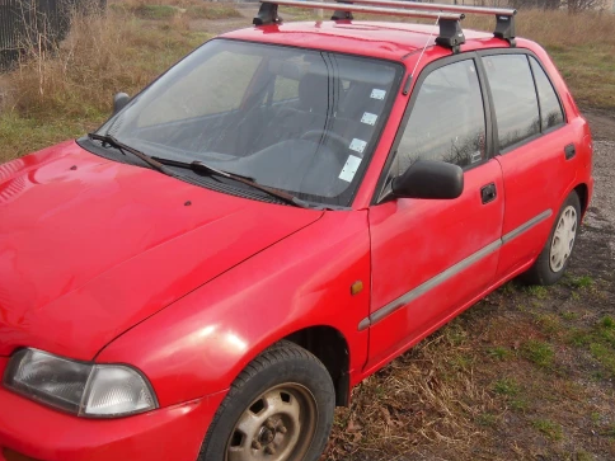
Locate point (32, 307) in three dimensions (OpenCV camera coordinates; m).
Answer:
(-0.86, 0.24, 2.31)

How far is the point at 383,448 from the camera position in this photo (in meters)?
3.14

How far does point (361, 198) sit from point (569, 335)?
1988mm

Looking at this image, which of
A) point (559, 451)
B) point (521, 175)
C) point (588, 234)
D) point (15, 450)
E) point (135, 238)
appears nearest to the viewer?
point (15, 450)

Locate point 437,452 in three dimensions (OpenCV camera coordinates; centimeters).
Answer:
(55, 95, 313)

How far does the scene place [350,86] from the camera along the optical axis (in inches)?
132

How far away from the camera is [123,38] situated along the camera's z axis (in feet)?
43.9

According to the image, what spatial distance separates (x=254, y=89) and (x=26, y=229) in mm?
1363

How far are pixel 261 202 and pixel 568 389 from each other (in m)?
1.93

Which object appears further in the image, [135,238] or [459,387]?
[459,387]

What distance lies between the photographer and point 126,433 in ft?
7.09

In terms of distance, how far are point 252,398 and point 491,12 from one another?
2.44 meters

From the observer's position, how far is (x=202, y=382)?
229 centimetres

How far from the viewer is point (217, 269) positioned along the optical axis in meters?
2.51

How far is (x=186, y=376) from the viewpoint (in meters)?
2.25

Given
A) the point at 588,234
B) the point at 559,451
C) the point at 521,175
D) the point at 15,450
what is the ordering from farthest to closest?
the point at 588,234 > the point at 521,175 > the point at 559,451 > the point at 15,450

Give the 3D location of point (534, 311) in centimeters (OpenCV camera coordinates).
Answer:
(141, 50, 457)

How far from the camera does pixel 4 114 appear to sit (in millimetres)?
8050

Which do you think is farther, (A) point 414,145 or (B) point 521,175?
(B) point 521,175

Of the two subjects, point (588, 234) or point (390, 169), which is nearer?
point (390, 169)

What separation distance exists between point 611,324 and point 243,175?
2.58 metres

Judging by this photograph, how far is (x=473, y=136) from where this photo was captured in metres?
3.71

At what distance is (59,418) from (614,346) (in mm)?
3193
